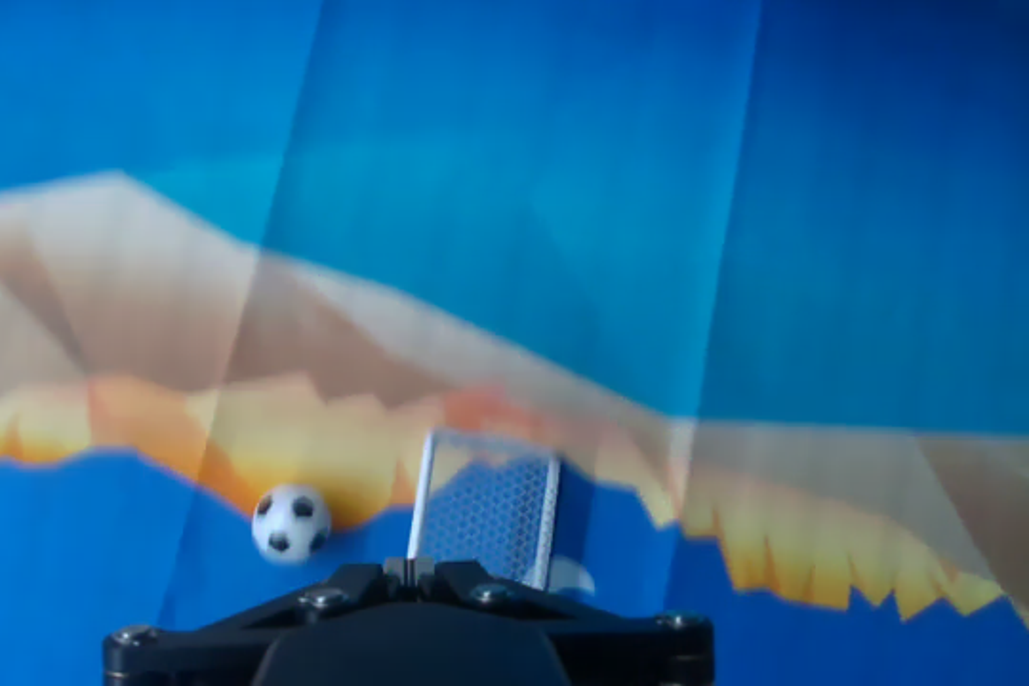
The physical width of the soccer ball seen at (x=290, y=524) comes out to 33 millimeters.
